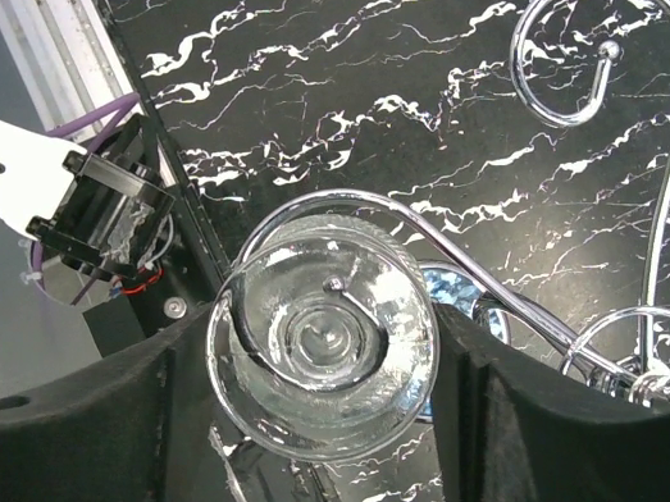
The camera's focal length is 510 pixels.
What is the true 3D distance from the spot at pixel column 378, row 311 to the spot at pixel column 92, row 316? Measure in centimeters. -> 40.1
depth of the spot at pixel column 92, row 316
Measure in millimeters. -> 455
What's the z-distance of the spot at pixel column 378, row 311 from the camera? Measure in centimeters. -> 12.7
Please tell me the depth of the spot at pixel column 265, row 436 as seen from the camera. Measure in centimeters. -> 12.7
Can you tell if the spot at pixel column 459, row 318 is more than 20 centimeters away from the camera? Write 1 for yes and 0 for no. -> 0
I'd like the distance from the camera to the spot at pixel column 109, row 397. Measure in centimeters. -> 7.8
